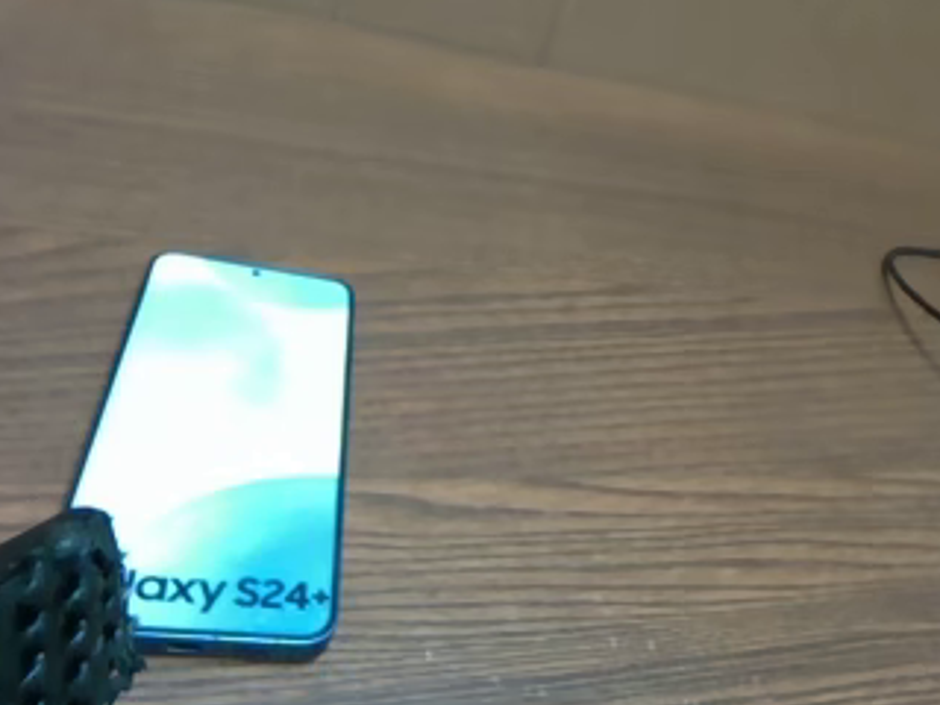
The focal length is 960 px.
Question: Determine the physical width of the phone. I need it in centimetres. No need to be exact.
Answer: about 7 cm

